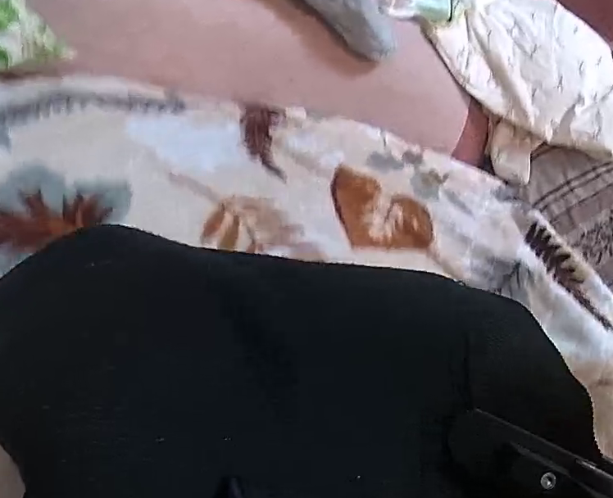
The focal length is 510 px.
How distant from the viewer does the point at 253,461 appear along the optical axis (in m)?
0.127

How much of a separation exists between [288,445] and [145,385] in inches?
1.79

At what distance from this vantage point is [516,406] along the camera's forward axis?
17.5cm

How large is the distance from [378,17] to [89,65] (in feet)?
1.087

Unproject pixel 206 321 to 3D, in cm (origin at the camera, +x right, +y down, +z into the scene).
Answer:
(-3.0, 2.2, 14.7)

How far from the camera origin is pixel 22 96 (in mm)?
369

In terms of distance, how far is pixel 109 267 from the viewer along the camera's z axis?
5.67 inches

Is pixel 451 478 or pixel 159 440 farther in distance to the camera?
pixel 451 478

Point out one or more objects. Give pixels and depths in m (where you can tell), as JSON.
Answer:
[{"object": "cream cloth", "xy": [535, 65]}, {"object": "black pants", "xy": [249, 378], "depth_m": 0.143}]

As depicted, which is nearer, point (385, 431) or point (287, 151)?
point (385, 431)

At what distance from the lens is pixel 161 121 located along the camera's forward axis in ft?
1.391

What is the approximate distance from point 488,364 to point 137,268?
0.138 m

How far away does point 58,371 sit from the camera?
0.374 feet

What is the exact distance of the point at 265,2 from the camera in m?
0.542

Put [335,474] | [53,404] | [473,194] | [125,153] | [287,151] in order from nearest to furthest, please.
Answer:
[53,404], [335,474], [125,153], [287,151], [473,194]

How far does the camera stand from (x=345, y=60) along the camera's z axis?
1.998 feet

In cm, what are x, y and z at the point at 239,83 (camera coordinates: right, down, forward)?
(-6.7, -19.5, 57.0)

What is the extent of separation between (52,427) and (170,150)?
1.023ft
